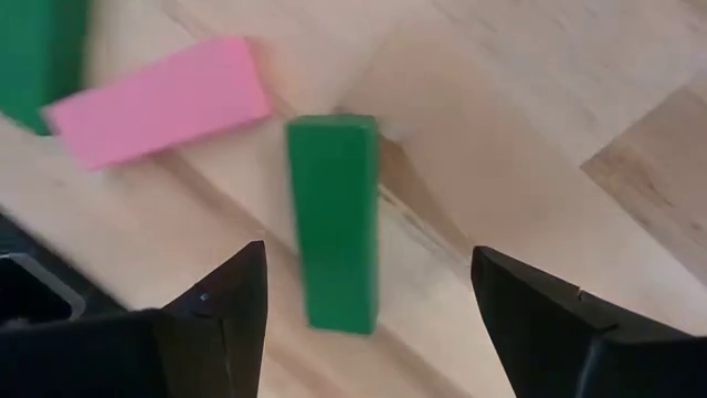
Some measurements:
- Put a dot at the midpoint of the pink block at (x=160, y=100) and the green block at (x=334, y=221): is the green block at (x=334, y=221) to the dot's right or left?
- right
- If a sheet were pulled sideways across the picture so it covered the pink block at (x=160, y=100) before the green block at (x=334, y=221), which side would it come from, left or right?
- left
